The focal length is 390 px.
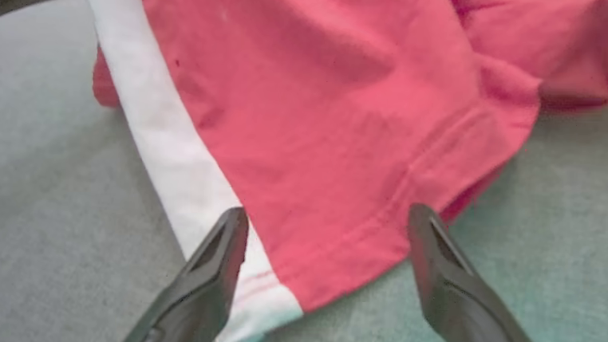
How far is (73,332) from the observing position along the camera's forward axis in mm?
129

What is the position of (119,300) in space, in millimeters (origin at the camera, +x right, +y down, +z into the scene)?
(-62, 44, 134)

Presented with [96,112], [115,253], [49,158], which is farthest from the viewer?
[96,112]

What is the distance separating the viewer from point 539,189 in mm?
132

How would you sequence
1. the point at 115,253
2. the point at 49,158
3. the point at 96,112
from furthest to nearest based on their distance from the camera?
the point at 96,112, the point at 49,158, the point at 115,253

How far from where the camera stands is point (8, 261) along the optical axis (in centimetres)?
15.5

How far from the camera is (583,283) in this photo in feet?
0.35

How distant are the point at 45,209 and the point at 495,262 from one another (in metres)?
0.18

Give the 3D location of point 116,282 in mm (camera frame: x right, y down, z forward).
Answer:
(-66, 39, 139)

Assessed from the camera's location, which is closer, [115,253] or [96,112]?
[115,253]

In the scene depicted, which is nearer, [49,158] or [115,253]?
[115,253]

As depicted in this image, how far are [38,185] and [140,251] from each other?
7.5cm

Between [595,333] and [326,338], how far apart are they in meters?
0.07

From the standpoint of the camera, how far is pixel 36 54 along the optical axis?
0.30m

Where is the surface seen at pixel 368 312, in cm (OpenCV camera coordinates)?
(1.9, 4.2, 11.4)

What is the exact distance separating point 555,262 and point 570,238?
11 mm

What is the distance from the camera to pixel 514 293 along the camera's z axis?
4.31 inches

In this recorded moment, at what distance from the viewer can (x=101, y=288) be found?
0.453ft

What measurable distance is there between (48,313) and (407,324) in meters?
0.12

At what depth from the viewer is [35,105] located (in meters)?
0.24

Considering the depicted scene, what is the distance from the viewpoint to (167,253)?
0.470 feet

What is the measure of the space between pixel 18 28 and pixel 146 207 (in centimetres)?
31.6
